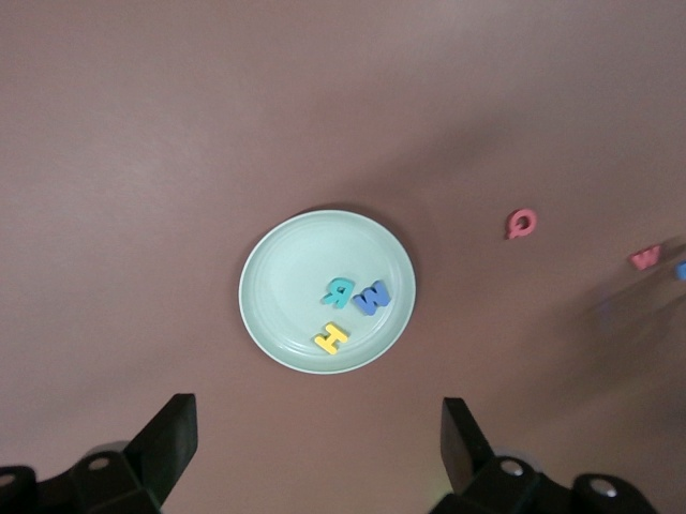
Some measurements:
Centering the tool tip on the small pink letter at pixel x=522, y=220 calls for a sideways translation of 22.2 centimeters right.
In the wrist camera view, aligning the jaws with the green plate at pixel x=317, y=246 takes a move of 2.3 centimeters left and 5.2 centimeters up.
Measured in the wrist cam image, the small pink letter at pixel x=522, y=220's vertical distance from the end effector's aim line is 8.3 centimeters up.
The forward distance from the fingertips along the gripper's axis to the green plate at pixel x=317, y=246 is 31.4 centimeters.
